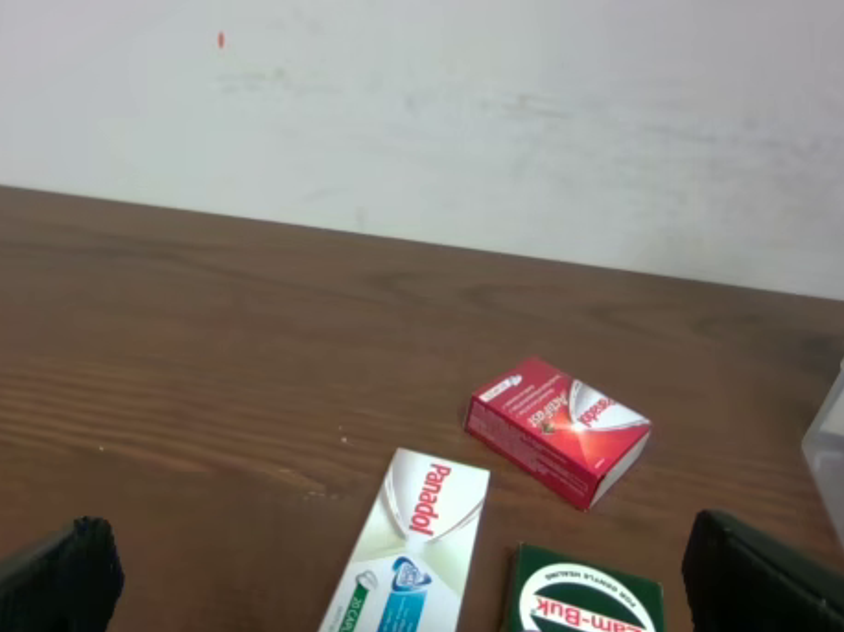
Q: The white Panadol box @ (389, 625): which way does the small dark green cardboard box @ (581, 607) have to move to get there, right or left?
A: left
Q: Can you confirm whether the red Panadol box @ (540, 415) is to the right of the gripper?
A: Yes.
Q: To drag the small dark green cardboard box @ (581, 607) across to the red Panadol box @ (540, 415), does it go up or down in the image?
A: up
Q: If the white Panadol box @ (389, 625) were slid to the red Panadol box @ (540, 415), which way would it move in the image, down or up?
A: up
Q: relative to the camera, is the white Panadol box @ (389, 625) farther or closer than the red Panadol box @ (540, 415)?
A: closer
